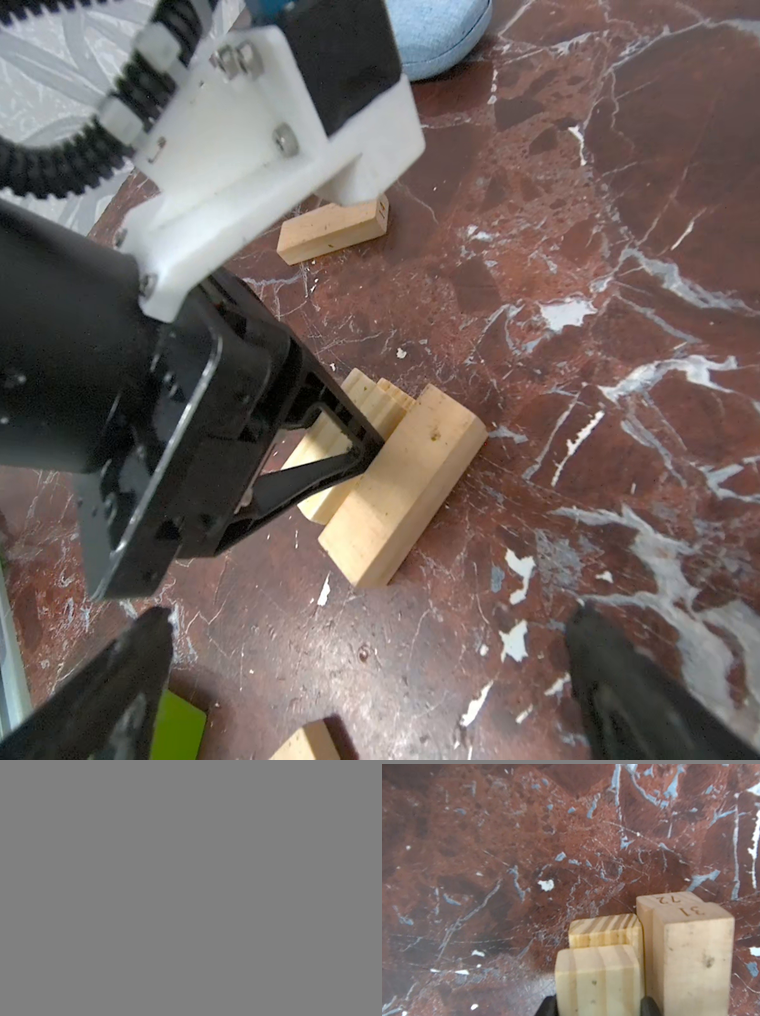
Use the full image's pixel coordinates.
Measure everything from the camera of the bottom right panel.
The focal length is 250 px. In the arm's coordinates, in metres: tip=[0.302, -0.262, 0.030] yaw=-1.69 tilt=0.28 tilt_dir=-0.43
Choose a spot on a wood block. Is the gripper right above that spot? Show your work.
Wood block: pixel (600, 1015)
Spot straight below the gripper: (600, 1015)
Offset right in the image ≈ -0.001 m
Offset up in the image ≈ 0.009 m
Image right, in the arm's axes = (cos(yaw), sin(yaw)) = (cos(-1.69), sin(-1.69)) = (-0.119, -0.993)
Image up, in the arm's axes = (-sin(yaw), cos(yaw)) = (0.993, -0.119)
Move = offset right × image right + offset up × image up = -0.001 × (-0.119, -0.993) + 0.009 × (0.993, -0.119) = (0.009, 0.000) m
New position = tip + move = (0.302, -0.262) + (0.009, 0.000) = (0.311, -0.262) m
Distance to move = √(0.009² + 0.000²) = 0.009 m
Lined up (within 0.02 m)? 0.009 < 0.02, so yes
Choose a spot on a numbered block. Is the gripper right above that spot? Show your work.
Numbered block: pixel (690, 976)
Spot straight below the gripper: (600, 1015)
Offset right in the image ≈ 0.031 m
Offset up in the image ≈ 0.019 m
Image right, in the arm's axes = (cos(yaw), sin(yaw)) = (cos(-1.69), sin(-1.69)) = (-0.119, -0.993)
Image up, in the arm's axes = (-sin(yaw), cos(yaw)) = (0.993, -0.119)
Move = offset right × image right + offset up × image up = 0.031 × (-0.119, -0.993) + 0.019 × (0.993, -0.119) = (0.015, -0.033) m
New position = tip + move = (0.302, -0.262) + (0.015, -0.033) = (0.317, -0.295) m
Distance to move = √(0.015² + (-0.033)²) = 0.036 m
Lined up (within 0.02 m)? 0.036 ≥ 0.02, so no
